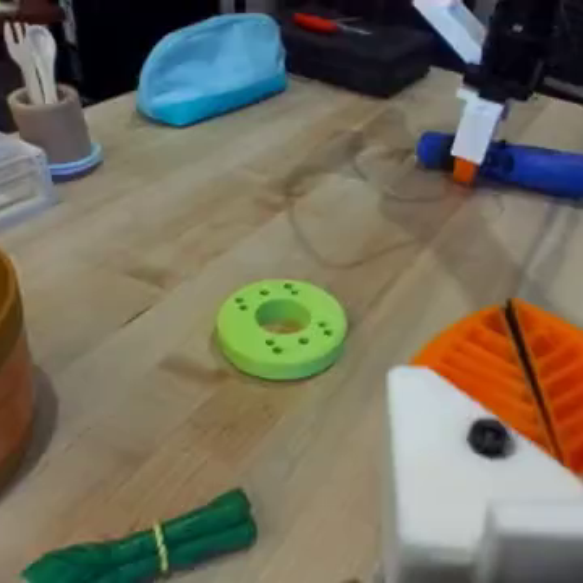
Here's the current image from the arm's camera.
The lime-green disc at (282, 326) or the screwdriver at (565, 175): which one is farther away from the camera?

screwdriver

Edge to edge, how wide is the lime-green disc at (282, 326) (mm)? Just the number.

85

